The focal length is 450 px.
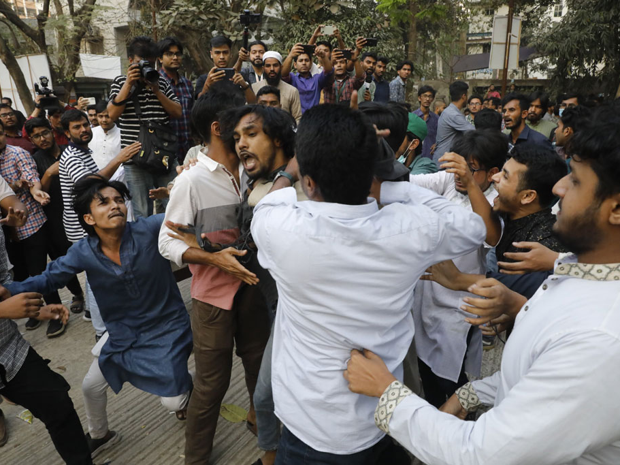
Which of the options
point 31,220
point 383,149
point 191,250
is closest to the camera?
point 383,149

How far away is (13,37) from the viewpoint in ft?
39.0

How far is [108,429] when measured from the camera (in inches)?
105

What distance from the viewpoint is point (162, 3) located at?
11065 mm

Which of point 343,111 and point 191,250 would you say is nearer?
point 343,111

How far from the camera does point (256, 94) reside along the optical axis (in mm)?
4699

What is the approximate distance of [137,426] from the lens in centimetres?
279

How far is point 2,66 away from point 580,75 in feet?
52.3

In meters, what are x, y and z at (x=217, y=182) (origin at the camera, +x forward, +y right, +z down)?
(2.21, -0.45, -0.24)

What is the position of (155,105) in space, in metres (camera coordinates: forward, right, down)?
(3.96, -1.36, -1.12)

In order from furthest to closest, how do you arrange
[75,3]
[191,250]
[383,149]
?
1. [75,3]
2. [191,250]
3. [383,149]

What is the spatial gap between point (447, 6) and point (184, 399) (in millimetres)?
15131

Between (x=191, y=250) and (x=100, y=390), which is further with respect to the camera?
(x=100, y=390)

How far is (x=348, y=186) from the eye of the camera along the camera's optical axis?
1308 mm

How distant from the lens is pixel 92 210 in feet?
7.86

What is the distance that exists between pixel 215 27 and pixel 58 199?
802 centimetres

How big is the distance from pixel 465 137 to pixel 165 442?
241 centimetres

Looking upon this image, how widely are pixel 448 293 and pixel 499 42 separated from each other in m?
7.96

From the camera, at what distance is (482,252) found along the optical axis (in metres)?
2.14

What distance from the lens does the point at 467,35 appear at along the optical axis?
25600mm

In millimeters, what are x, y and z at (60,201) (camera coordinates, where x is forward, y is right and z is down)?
(4363, -2429, -305)

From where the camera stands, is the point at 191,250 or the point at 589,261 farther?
the point at 191,250

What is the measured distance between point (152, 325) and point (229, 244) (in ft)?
2.49
